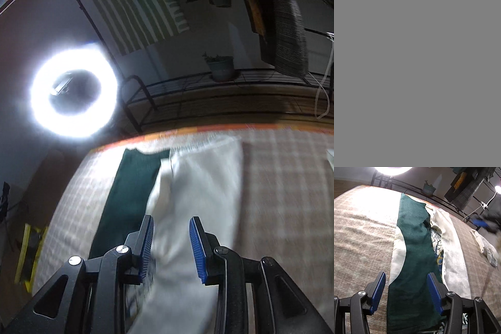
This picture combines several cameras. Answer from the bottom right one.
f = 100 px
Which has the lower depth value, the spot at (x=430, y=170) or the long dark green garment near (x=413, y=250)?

long dark green garment near (x=413, y=250)

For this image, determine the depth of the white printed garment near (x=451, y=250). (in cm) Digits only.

31.4

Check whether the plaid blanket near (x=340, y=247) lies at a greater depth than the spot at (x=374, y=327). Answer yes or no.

Yes.

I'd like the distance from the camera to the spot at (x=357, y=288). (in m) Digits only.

0.140

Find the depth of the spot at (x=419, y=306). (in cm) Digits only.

16.4

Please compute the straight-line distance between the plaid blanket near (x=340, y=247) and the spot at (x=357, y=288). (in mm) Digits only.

102

